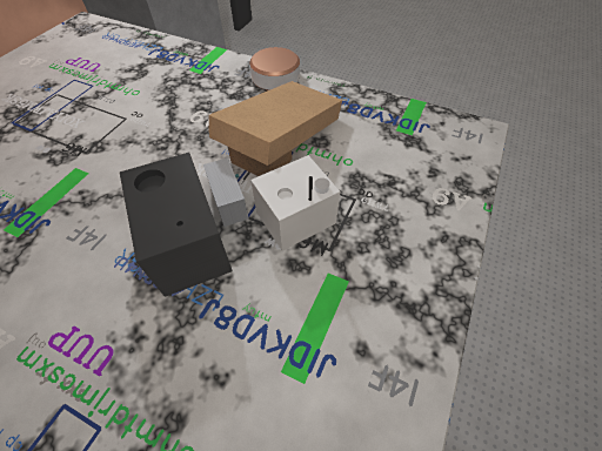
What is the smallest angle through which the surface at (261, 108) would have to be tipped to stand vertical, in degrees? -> 74
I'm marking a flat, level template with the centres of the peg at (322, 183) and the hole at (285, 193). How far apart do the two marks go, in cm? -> 4
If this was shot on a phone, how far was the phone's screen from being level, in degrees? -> 35
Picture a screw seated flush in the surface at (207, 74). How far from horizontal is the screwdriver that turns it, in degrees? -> 90
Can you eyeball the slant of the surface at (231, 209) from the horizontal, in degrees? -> 89
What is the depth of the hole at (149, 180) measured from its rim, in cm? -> 1
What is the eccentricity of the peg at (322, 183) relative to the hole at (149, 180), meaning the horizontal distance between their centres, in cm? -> 18
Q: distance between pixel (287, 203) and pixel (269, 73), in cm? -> 30
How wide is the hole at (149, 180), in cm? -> 3
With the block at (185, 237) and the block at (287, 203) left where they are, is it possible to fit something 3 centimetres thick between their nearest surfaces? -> Yes.
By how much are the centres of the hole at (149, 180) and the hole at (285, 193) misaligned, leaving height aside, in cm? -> 14
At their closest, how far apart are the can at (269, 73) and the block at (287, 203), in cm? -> 22
